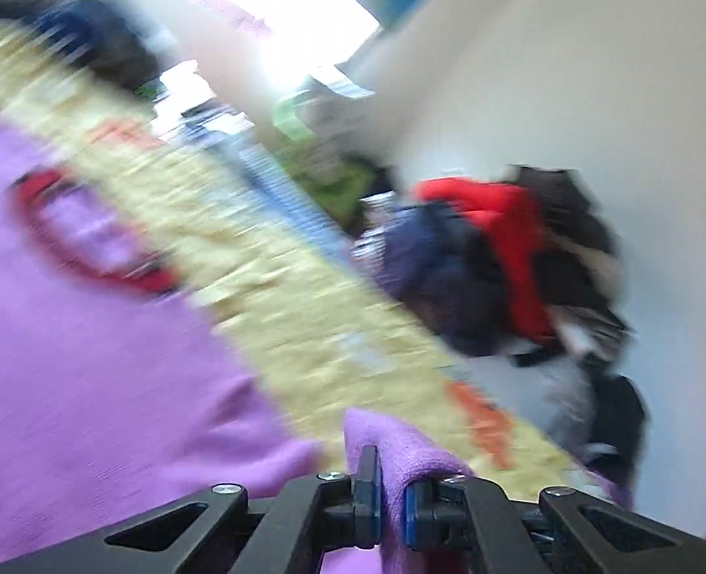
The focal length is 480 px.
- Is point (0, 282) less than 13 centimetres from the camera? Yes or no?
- No
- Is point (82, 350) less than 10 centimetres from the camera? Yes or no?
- No
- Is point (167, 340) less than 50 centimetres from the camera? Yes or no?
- Yes
